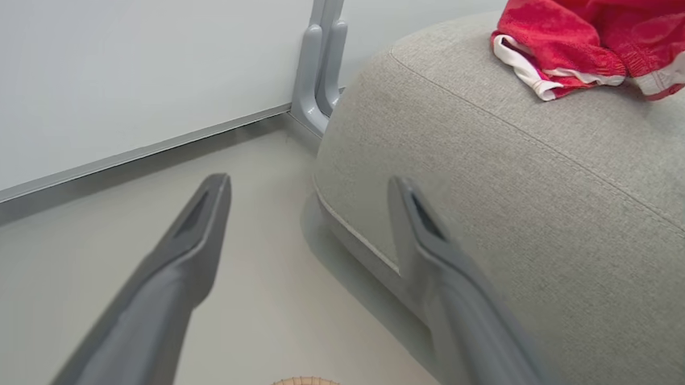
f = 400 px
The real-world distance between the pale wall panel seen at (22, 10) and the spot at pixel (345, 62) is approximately 576 mm.
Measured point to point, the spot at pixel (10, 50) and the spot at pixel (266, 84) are 382 mm apart.
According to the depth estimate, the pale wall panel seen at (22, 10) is 341 mm from the camera.
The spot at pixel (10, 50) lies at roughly 354 mm from the camera.
